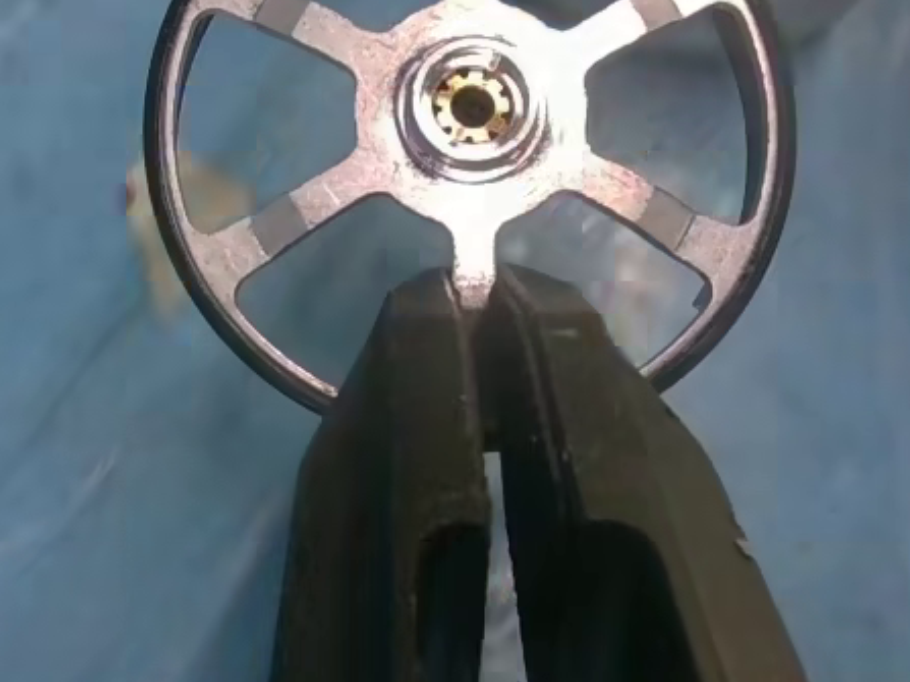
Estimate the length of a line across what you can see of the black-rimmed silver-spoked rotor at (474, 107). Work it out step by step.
Physical span ≈ 7.7 cm
Endpoints: (147, 129), (787, 87)
Span in pixels = sqrt((787 - 147)^2 + (129 - 87)^2) = 641 px
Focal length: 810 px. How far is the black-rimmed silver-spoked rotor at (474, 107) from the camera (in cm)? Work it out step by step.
Depth = focal length * physical span / span in pixels = 810 * 7.7 / 641 = 9.7 cm
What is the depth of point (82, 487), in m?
0.127
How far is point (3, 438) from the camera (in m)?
0.130
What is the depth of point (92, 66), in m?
0.169
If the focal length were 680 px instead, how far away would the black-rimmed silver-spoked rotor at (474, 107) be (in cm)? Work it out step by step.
Depth = focal length * physical span / span in pixels = 680 * 7.7 / 641 = 8.2 cm
